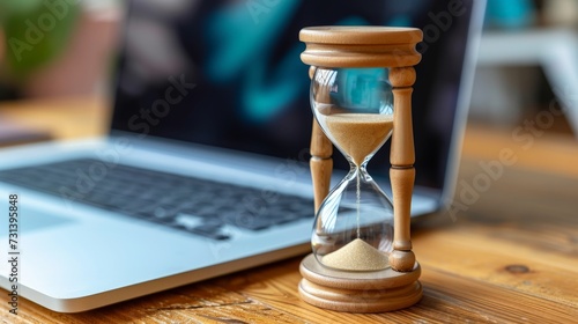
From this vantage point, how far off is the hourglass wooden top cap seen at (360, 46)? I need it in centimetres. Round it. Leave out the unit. 67
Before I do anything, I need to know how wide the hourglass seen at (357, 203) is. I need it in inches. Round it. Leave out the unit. 2
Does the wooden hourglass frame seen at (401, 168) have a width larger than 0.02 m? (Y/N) Y
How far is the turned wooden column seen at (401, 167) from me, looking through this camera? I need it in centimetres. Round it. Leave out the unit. 69
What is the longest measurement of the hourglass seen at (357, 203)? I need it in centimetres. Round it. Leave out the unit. 16
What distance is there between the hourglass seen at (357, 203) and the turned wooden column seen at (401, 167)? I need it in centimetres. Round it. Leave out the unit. 4
